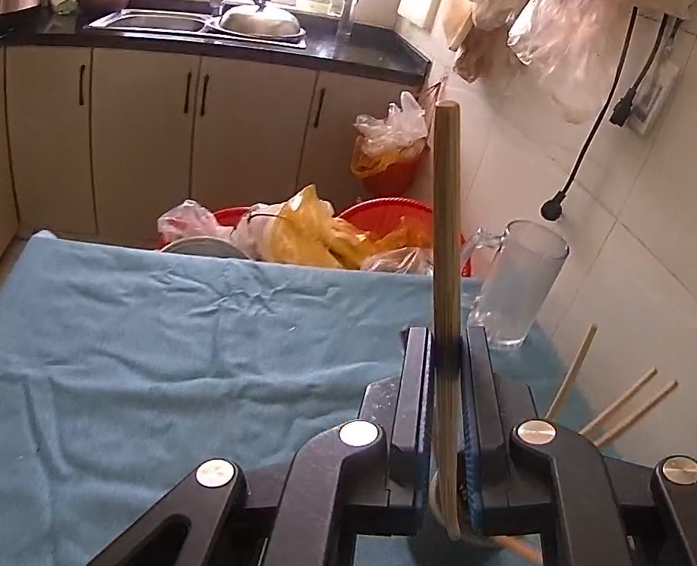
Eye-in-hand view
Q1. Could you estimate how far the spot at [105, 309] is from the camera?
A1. I'd estimate 19.0 inches.

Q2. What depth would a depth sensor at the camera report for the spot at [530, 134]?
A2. About 32.3 inches.

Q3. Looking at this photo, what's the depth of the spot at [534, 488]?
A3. About 2.8 inches from the camera.

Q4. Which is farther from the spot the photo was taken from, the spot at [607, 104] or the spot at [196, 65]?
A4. The more distant is the spot at [196, 65].

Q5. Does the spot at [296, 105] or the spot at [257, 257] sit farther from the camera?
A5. The spot at [296, 105] is farther.

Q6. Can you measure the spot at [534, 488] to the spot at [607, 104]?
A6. Looks like 27.5 inches.

